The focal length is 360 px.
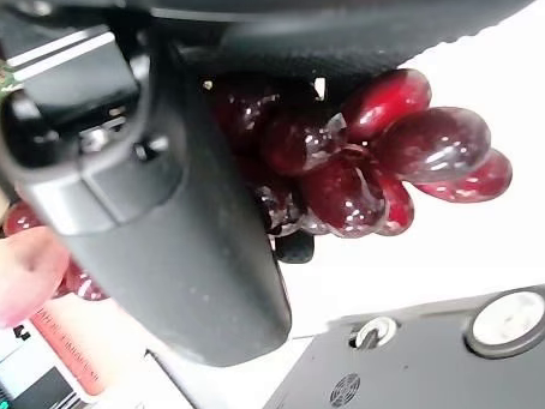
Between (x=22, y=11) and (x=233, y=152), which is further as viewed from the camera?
(x=233, y=152)

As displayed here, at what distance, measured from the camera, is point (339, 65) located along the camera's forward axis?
0.074 metres

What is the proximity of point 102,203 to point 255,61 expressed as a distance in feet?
0.124

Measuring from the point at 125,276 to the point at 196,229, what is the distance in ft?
0.047

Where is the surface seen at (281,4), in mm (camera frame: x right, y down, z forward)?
(1, -27, 47)

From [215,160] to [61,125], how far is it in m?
0.024

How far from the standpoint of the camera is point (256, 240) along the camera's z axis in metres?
0.073

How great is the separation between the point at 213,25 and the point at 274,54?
13mm

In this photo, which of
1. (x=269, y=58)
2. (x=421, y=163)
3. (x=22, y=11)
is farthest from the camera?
(x=421, y=163)

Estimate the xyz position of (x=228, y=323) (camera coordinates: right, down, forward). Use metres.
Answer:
(-0.009, 0.024, 0.074)

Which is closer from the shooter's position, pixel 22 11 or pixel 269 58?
pixel 22 11

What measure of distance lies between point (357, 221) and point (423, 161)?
0.021 meters

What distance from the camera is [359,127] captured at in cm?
9.4

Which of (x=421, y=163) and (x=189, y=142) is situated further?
(x=421, y=163)

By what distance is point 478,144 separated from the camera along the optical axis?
0.087 metres

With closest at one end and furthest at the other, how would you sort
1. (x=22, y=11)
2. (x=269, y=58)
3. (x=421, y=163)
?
(x=22, y=11), (x=269, y=58), (x=421, y=163)

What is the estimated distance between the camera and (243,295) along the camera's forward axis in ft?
0.239

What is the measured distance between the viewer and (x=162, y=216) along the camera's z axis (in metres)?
0.055

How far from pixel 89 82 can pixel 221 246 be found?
3.4 cm

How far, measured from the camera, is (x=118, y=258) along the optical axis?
57 millimetres

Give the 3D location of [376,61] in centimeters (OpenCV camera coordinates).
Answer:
(2.0, -2.8, 7.1)

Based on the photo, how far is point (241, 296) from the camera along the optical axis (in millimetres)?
73

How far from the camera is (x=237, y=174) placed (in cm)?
6.8
